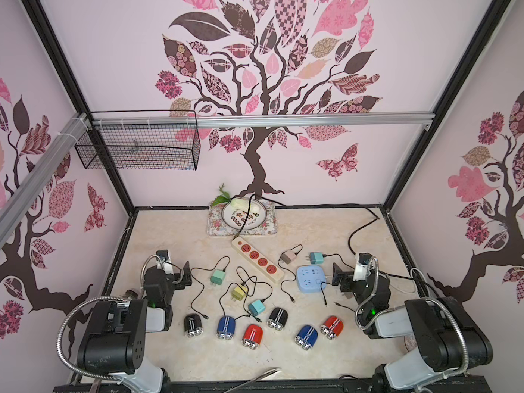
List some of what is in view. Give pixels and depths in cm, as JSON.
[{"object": "metal tongs", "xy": [262, 376], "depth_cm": 78.9}, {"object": "thin black strip cable", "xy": [277, 205], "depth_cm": 125.2}, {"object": "green leaf sprig", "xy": [225, 198], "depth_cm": 121.1}, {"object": "floral rectangular tray", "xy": [216, 225], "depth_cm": 115.9}, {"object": "black wire basket", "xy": [133, 140], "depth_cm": 95.6}]
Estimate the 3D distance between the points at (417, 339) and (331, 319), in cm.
38.3
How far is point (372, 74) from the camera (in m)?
0.856
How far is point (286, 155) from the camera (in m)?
1.085
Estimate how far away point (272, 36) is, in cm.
76.8
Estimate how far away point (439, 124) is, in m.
0.941
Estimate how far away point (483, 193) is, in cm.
77.4
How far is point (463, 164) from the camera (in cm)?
84.7
